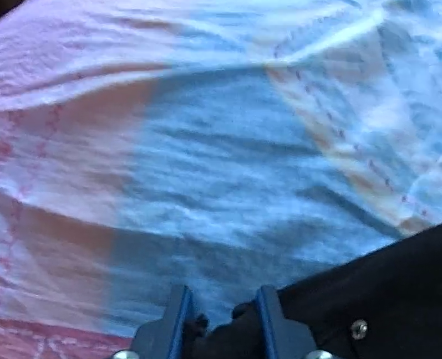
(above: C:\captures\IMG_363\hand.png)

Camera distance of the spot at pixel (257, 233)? 14.2cm
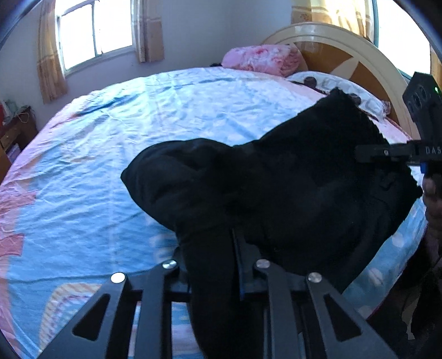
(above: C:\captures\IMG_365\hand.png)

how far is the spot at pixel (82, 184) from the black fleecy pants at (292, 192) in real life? 32.8cm
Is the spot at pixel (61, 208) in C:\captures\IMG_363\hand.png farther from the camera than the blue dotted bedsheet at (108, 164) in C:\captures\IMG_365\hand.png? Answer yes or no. No
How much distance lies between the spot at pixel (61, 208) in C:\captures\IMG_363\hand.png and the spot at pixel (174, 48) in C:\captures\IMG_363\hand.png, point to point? 14.0cm
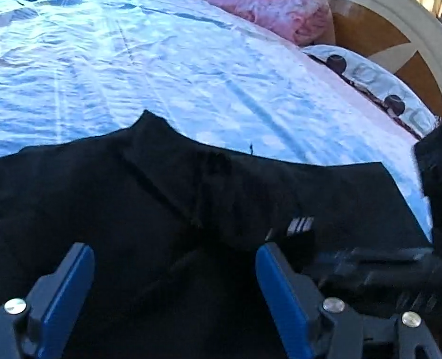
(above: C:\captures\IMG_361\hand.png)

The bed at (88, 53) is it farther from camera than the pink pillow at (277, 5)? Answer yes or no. No
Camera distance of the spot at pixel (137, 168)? 19.2cm
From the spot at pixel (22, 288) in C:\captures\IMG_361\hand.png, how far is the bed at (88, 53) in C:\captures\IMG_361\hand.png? 35.2cm
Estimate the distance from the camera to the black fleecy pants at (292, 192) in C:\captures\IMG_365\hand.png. 14.7cm
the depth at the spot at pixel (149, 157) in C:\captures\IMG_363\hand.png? 16.1cm
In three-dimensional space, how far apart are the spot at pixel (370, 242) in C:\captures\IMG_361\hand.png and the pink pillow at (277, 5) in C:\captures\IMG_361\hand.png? 129.0cm
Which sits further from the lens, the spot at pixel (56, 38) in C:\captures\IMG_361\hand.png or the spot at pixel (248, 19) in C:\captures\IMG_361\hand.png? The spot at pixel (248, 19) in C:\captures\IMG_361\hand.png
